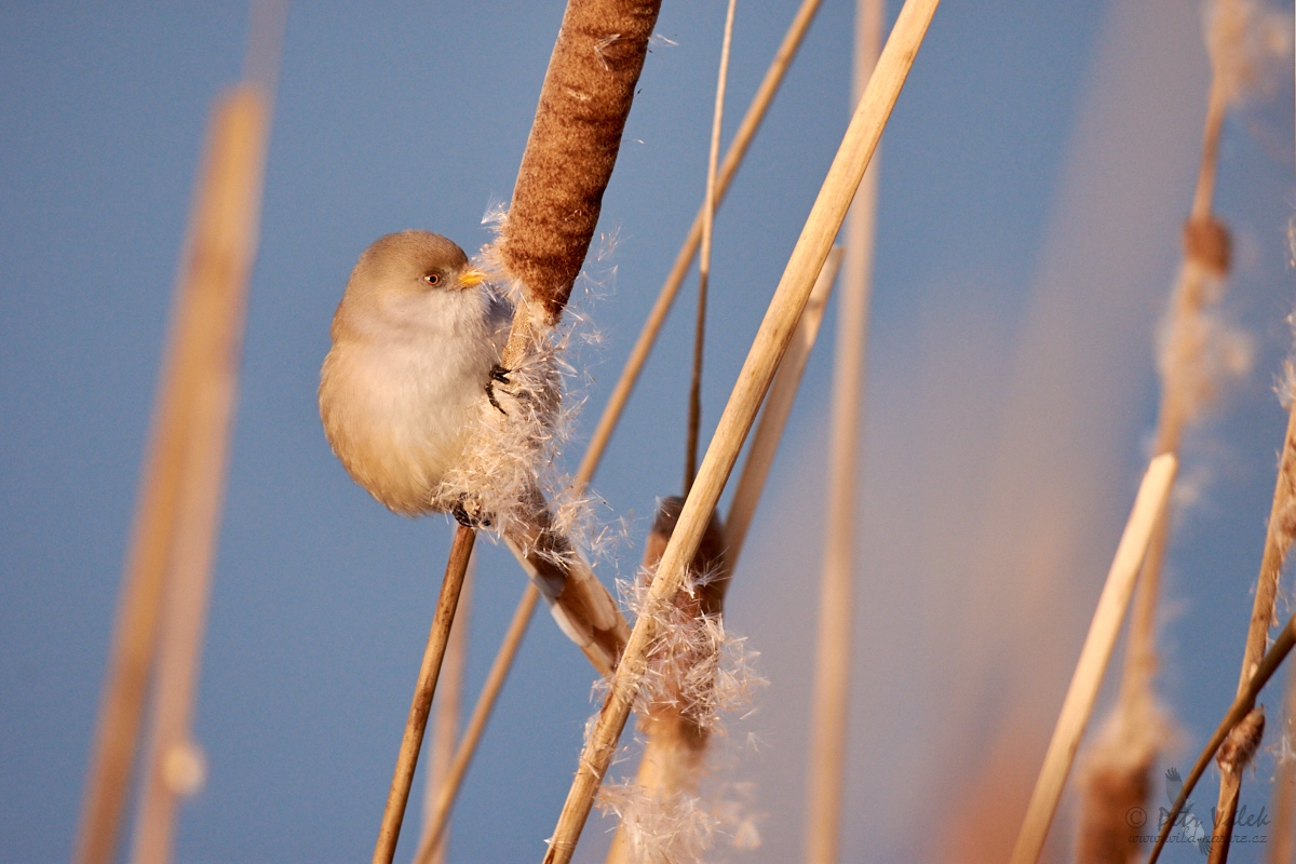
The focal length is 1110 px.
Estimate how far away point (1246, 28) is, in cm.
29.3
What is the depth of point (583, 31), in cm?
21.9
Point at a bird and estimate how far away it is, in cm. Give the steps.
Pixel: (432, 408)
Opposite edges: (358, 260), (603, 673)
Size in the image = √((603 - 358)² + (673 - 260)²) = 480 px
Actual size ≈ 14.0 cm
Depth = focal length × actual size / size in the image = 1110 × 14.0 / 480 = 32.4 cm
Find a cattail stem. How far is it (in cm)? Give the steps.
Pixel: (775, 410)
Opposite edges: (728, 563), (837, 247)
Size in the image = √((837 - 728)² + (563 - 247)²) = 334 px
Actual size ≈ 8.9 cm
Depth = focal length × actual size / size in the image = 1110 × 8.9 / 334 = 29.6 cm
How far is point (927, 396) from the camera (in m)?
0.421
